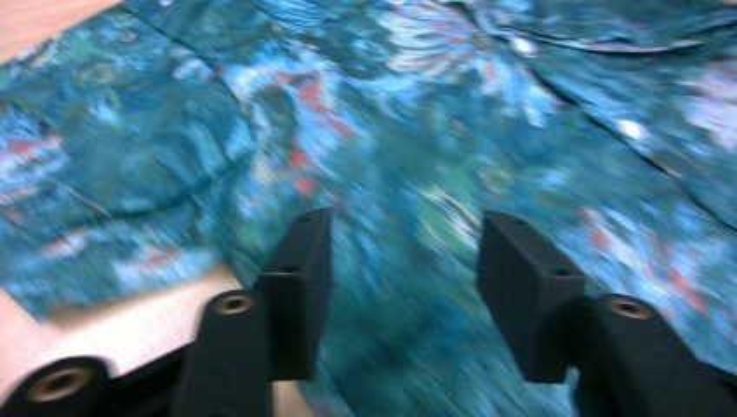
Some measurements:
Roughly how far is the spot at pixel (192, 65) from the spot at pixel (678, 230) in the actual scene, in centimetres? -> about 25 cm
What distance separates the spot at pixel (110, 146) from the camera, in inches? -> about 6 in
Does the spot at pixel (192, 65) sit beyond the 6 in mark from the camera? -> yes
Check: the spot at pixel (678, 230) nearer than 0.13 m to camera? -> no
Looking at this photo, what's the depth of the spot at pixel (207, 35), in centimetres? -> about 20 cm
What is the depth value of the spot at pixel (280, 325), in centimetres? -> about 7 cm
